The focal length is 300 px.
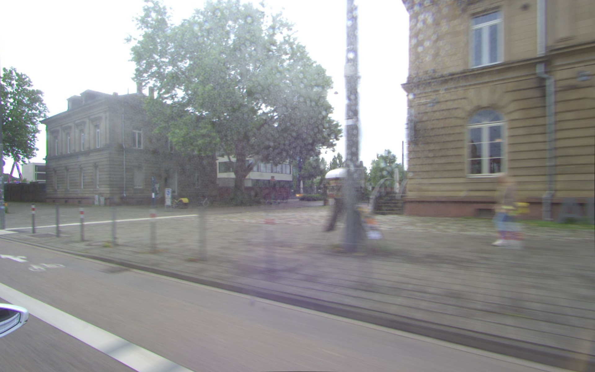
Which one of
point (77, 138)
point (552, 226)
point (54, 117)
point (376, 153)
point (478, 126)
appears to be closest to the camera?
point (552, 226)

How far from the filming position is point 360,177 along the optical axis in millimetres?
6797

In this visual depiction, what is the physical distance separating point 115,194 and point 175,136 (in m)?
9.31

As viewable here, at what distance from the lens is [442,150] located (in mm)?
13267

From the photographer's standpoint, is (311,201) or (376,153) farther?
(376,153)

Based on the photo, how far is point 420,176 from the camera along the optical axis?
13.8m

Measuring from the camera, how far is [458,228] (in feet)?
33.0

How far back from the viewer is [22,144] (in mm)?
39227

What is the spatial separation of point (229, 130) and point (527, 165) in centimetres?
2240

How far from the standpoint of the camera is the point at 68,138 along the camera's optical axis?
1364 inches

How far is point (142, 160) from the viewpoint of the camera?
103ft

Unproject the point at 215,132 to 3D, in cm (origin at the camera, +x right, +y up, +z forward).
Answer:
(-692, 476, 2546)

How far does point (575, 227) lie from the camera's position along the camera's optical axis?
9681mm

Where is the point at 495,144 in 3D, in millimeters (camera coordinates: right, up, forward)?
(9805, 2231, 15132)

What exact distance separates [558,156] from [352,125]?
8893mm

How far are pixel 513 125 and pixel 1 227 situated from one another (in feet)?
72.3

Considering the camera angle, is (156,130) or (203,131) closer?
(203,131)

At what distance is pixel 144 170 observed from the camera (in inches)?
1244

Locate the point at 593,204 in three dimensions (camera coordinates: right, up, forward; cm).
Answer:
(956, -41, 985)

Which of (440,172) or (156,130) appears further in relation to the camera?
(156,130)

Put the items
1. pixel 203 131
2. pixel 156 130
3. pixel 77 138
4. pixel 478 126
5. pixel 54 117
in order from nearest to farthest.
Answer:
pixel 478 126
pixel 203 131
pixel 156 130
pixel 77 138
pixel 54 117

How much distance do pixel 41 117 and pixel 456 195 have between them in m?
49.6

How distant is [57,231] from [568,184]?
18.8 meters
